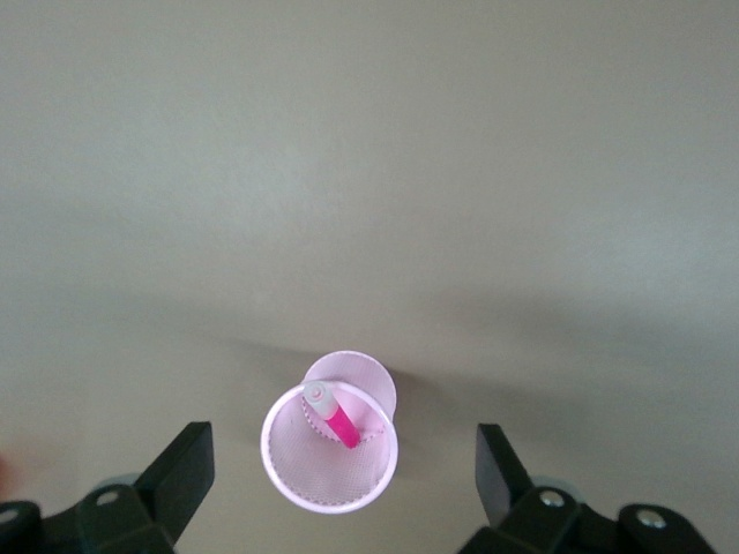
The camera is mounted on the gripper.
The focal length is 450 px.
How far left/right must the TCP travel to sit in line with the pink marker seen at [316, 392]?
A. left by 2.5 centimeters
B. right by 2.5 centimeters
A
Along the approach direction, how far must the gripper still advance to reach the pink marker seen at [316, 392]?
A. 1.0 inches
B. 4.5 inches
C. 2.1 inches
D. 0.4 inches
B
